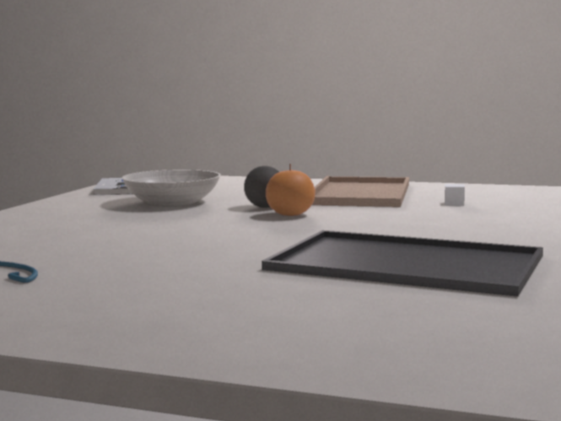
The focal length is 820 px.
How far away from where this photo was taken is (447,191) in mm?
1297

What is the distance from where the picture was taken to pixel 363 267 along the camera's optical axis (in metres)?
0.902

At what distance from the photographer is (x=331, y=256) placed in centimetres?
95.0

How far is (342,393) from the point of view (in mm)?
563

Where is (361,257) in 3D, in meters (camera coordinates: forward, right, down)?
(0.945, 0.093, 0.054)

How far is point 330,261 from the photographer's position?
93.0 centimetres

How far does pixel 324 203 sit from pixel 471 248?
0.368 metres

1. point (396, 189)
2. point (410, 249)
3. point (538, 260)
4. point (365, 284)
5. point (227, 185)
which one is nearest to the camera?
point (365, 284)

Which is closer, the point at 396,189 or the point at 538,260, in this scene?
the point at 538,260

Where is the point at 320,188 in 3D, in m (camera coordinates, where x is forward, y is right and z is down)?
(1.457, 0.072, -0.039)

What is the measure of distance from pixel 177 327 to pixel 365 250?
340mm

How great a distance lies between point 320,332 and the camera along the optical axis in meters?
0.691

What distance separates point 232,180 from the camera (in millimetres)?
1620

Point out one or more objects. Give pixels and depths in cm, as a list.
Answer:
- tray (411, 261): 92.3 cm
- bowl (171, 190): 127.9 cm
- block (454, 195): 129.6 cm

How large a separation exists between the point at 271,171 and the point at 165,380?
0.705m

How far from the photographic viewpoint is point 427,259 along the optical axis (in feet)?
3.063

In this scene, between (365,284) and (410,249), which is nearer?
(365,284)

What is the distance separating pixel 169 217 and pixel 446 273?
19.64 inches
